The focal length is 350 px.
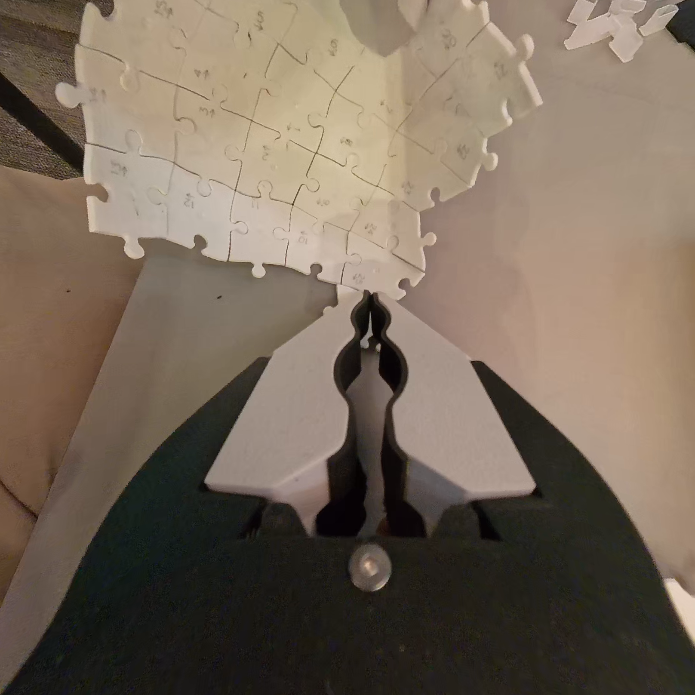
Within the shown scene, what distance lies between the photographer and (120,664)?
0.045 meters

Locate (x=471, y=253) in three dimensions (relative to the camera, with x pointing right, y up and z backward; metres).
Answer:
(0.061, 0.046, -0.161)

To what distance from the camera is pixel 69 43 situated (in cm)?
97.9

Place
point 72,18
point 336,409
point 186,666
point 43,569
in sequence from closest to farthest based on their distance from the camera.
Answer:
point 186,666, point 336,409, point 43,569, point 72,18

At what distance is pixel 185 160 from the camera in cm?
12.2

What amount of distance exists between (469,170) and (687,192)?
148mm

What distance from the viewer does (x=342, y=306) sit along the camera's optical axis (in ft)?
0.392

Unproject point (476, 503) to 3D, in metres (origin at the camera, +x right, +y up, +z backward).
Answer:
(0.023, -0.028, -0.063)

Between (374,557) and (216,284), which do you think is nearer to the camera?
(374,557)

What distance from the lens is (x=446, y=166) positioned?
0.116 meters

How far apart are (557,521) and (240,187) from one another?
144mm

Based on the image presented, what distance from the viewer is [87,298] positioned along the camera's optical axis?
178 millimetres

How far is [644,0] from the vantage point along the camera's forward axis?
0.638 feet

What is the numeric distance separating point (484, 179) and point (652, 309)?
0.102 m

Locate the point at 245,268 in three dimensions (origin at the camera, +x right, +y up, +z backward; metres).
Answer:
(-0.046, 0.037, -0.160)

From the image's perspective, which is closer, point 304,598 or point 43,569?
point 304,598

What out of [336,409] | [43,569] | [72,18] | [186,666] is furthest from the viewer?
[72,18]

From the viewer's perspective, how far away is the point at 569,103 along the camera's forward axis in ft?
0.566

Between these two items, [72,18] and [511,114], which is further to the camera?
[72,18]

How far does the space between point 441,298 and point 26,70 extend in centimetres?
143.2

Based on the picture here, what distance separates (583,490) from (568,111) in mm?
203

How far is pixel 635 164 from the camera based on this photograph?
167mm

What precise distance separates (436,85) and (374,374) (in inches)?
4.21
